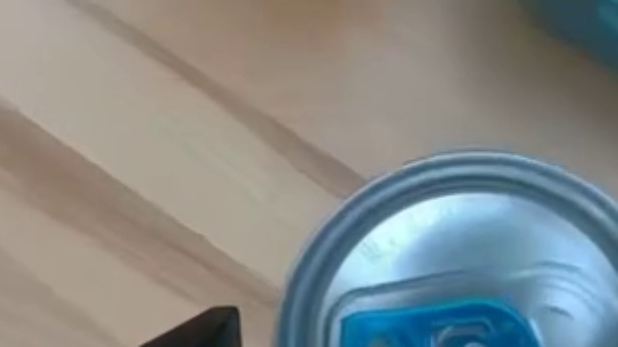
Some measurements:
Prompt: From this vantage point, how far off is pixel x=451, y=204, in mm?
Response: Roughly 80 mm.

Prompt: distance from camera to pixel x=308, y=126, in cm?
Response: Somewhere near 22.1 cm.

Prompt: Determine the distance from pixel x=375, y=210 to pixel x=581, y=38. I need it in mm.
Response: Roughly 139 mm in a straight line.

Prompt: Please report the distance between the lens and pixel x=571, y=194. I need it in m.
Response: I'd say 0.076 m.

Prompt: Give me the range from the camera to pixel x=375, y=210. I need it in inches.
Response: Somewhere near 3.2 in.

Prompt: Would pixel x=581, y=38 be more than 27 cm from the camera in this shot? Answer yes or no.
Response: no

